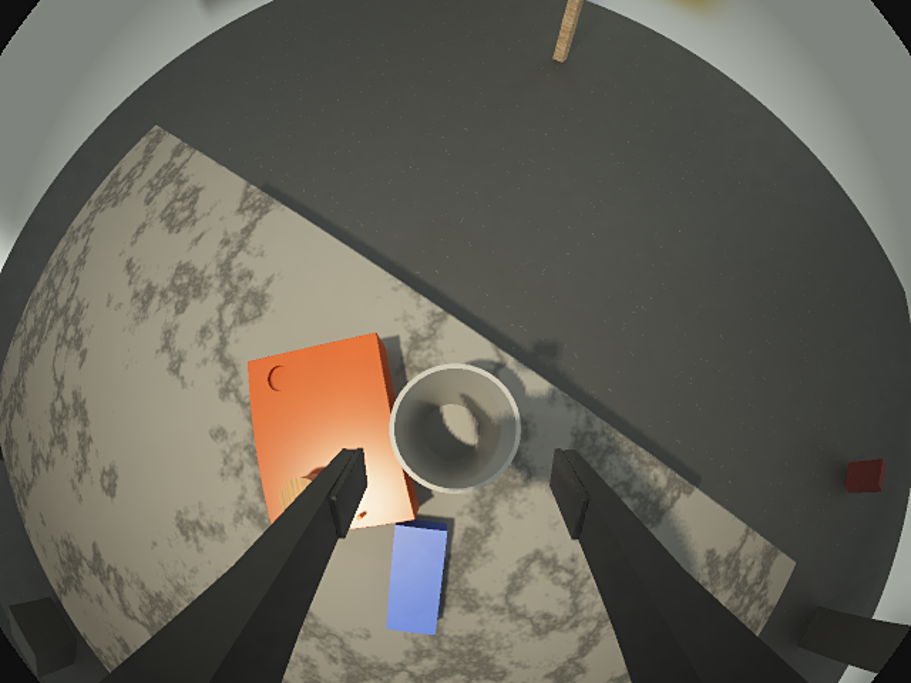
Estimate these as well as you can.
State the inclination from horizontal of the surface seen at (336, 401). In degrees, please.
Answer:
0 deg
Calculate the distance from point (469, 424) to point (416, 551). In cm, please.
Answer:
12.3cm
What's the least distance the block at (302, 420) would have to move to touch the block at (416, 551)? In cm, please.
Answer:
0.6cm
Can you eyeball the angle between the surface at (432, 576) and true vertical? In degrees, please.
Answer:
90 deg
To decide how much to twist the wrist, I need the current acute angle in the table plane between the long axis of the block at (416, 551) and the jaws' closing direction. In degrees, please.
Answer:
84 deg
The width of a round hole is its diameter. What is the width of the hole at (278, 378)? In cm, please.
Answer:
2.3cm
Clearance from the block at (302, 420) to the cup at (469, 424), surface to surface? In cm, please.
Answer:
1.1cm
